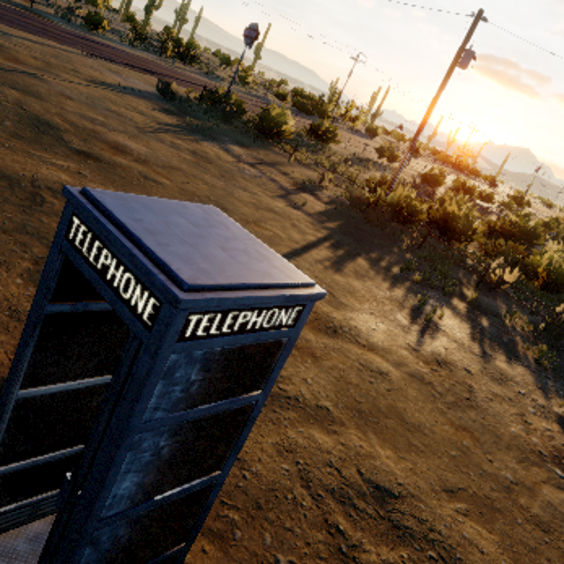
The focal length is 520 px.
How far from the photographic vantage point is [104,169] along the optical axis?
37.9 feet

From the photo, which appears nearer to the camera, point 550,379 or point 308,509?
point 308,509

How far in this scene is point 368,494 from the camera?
5.90 meters

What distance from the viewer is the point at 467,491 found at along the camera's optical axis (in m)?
6.79

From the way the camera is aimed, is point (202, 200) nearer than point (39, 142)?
No

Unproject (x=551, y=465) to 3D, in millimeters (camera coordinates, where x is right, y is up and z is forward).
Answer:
(4288, -2884, 8361)

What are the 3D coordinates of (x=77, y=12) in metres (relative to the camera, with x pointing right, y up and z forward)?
(-17.96, 23.80, 44.62)

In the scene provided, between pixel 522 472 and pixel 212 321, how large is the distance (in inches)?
284

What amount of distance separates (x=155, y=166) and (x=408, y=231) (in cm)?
1124

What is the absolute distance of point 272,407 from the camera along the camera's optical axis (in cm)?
656

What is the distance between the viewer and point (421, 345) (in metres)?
10.6

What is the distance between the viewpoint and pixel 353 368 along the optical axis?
839cm

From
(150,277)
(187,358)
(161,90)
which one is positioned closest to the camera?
(150,277)

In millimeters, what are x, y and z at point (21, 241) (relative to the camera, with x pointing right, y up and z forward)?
(-3670, 598, 7429)

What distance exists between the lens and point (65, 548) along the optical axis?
258cm

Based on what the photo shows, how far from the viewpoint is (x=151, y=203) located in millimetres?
2796

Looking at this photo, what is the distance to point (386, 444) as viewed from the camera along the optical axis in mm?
6957

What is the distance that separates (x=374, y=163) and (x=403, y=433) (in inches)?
1255

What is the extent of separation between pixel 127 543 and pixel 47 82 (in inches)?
654

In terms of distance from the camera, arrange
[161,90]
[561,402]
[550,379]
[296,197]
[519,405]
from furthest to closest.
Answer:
[161,90] → [296,197] → [550,379] → [561,402] → [519,405]

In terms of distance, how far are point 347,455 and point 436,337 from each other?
18.7 ft

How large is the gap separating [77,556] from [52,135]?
1139cm

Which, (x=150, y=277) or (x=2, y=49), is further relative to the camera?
(x=2, y=49)
